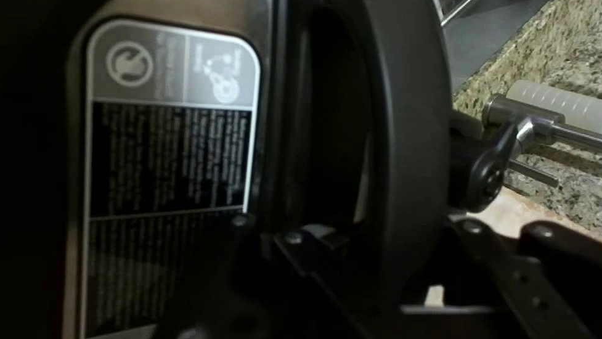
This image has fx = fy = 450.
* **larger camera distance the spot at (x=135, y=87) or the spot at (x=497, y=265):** The spot at (x=135, y=87)
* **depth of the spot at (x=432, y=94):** 13 centimeters
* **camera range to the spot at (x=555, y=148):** 69 centimeters
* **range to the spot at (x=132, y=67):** 13 centimeters
